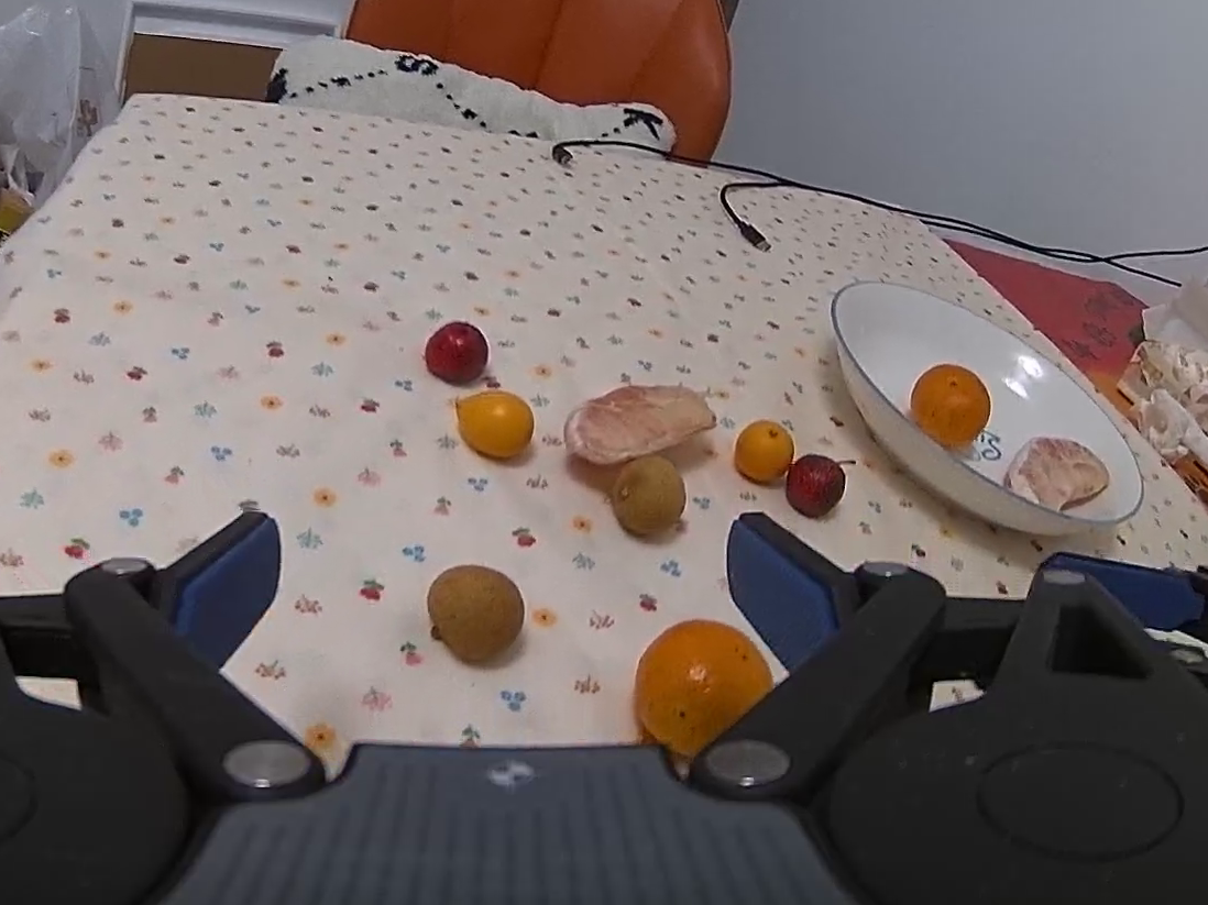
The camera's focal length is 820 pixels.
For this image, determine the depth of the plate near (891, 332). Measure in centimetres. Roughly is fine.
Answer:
45 centimetres
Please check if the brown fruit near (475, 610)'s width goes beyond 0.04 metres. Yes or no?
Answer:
no
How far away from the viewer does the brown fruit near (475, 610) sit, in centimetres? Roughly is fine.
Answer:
22 centimetres
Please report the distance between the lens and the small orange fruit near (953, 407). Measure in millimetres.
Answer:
368 millimetres
